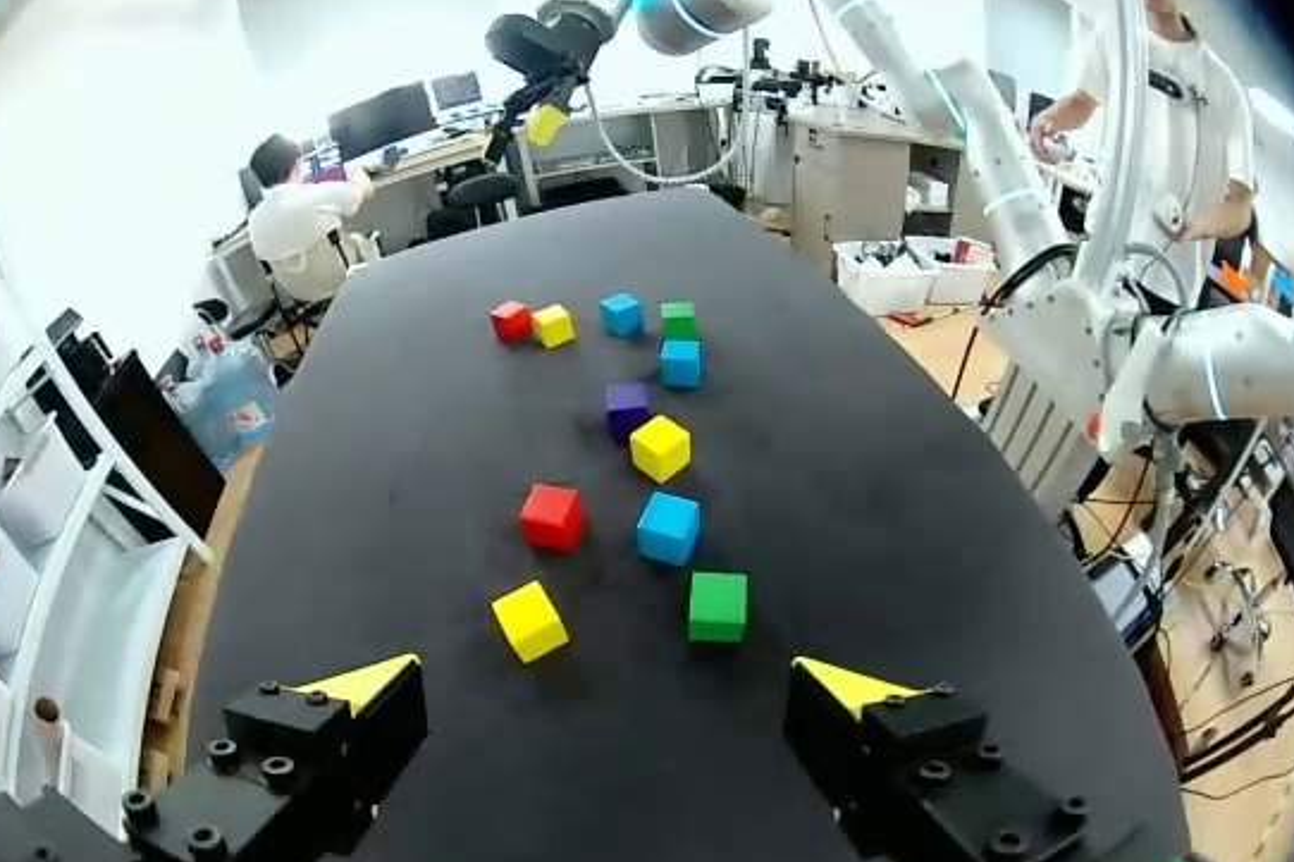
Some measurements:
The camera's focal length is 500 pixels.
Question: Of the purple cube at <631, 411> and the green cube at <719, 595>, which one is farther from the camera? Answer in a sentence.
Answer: When the green cube at <719, 595> and the purple cube at <631, 411> are compared by camera distance, the farther is the purple cube.

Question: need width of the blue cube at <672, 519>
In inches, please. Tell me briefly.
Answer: The blue cube at <672, 519> has a width of 1.4 inches.

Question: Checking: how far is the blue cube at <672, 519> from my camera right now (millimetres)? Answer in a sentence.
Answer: The camera is separated from the blue cube at <672, 519> by 299 millimetres.

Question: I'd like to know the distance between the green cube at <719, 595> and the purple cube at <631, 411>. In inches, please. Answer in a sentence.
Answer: From the green cube at <719, 595> to the purple cube at <631, 411> it is 6.5 inches.

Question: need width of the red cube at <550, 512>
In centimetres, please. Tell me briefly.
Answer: For the red cube at <550, 512>, the width is 4.0 centimetres.

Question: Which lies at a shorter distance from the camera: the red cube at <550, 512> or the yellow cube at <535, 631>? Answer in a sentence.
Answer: Between the red cube at <550, 512> and the yellow cube at <535, 631>, the one that comes first in depth is the yellow cube.

